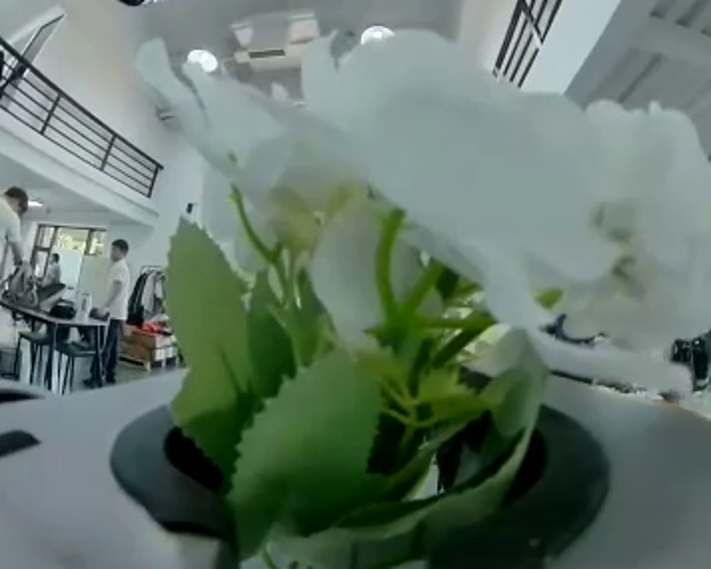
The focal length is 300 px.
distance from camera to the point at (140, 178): 4.86 meters
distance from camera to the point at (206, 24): 3.72 meters
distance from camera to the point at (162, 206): 5.10 meters
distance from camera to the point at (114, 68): 3.61 meters
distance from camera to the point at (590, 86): 1.23 meters
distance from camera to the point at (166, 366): 4.17 meters
